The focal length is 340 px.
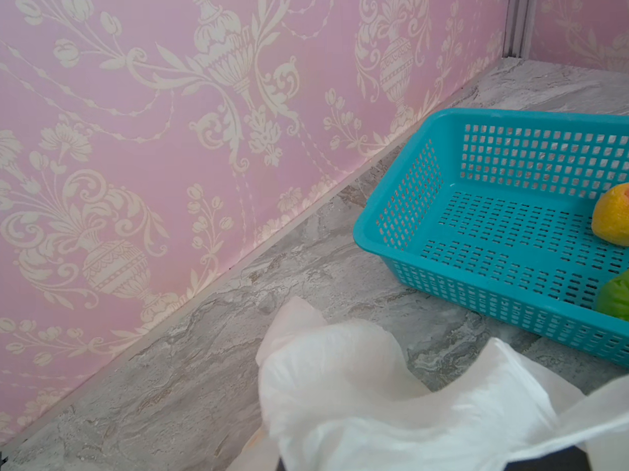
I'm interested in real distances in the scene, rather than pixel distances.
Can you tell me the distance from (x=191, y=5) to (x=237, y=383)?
1.452 ft

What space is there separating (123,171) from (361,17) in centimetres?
41.9

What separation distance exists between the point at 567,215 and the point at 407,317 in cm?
26.1

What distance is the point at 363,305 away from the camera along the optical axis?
1.511 feet

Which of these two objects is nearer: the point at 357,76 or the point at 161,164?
the point at 161,164

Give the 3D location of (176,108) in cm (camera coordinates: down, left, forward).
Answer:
(-15.5, 18.1, 44.9)

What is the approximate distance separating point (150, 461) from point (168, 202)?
0.321 m

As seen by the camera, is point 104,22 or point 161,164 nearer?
point 104,22

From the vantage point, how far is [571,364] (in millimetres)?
349

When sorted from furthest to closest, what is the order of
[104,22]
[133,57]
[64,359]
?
[64,359] > [133,57] > [104,22]

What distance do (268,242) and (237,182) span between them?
0.387ft

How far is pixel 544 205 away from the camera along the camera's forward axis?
0.493 metres

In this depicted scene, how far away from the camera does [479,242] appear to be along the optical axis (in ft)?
1.577

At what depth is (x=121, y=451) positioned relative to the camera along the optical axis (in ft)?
1.390

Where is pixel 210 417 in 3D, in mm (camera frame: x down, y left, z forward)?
(218, 133, 419)

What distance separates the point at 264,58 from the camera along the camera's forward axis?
49.0cm

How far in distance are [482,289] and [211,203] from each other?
1.298 feet

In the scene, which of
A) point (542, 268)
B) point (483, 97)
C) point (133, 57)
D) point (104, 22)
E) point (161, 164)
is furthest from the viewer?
point (483, 97)

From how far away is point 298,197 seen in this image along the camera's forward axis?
0.633 meters

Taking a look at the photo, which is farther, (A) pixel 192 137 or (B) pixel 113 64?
(A) pixel 192 137

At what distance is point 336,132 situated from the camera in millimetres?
620

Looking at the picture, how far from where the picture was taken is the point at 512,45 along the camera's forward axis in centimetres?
79.7

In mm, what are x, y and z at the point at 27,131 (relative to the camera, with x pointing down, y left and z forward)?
(-107, 315, 370)
